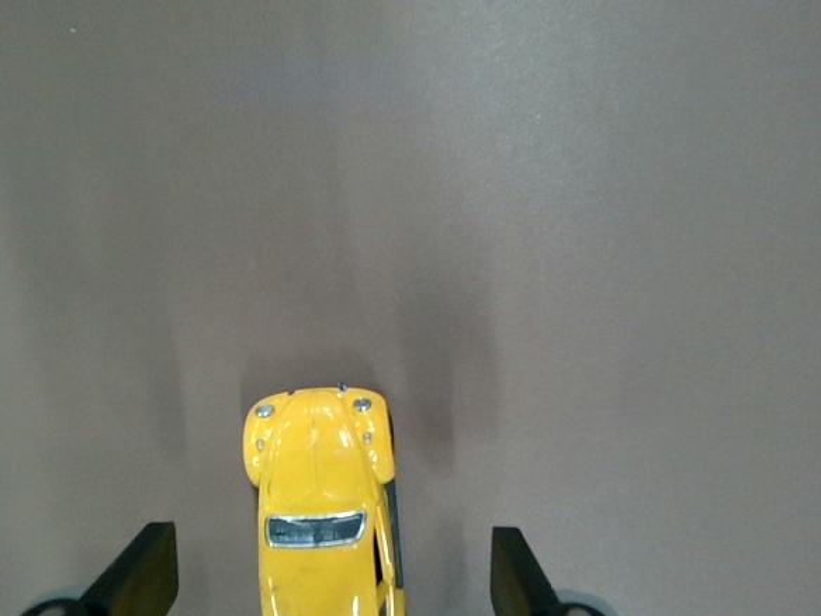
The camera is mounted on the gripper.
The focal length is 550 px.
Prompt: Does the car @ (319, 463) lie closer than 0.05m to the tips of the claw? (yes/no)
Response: Yes.

